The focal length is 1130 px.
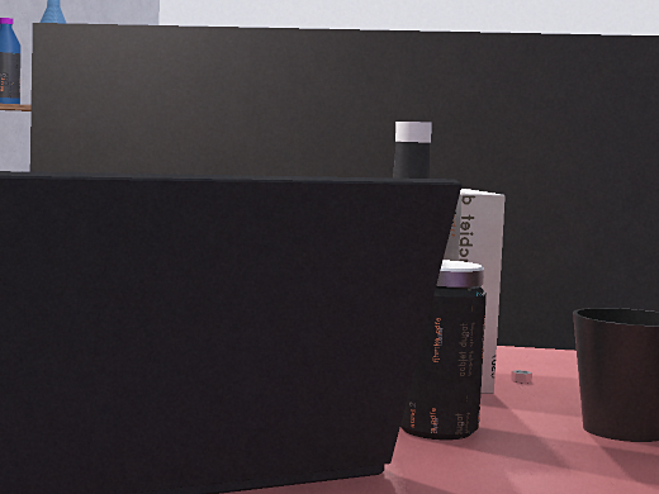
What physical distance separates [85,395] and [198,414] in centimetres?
7.2

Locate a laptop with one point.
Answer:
(143, 337)

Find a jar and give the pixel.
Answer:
[450,357]

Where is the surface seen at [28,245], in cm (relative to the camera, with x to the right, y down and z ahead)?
(-14.9, -0.1, 55.4)

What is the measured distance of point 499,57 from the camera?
147.9 cm

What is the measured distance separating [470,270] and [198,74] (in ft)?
2.595

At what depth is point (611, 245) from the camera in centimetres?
148.8

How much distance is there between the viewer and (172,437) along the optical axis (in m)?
0.647

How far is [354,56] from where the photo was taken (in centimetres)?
149.6

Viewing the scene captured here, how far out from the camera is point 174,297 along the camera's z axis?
1.991 ft

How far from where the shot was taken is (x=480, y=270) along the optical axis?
0.829 m

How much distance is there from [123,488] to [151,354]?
8.8 centimetres

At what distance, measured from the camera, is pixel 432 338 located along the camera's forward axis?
81.9 centimetres

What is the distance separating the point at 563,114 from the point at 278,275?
926mm

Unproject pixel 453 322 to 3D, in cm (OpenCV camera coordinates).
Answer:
(8.8, 5.4, 81.7)

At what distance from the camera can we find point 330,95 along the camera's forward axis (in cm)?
150.4

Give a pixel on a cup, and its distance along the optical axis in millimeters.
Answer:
(629,370), 842 millimeters
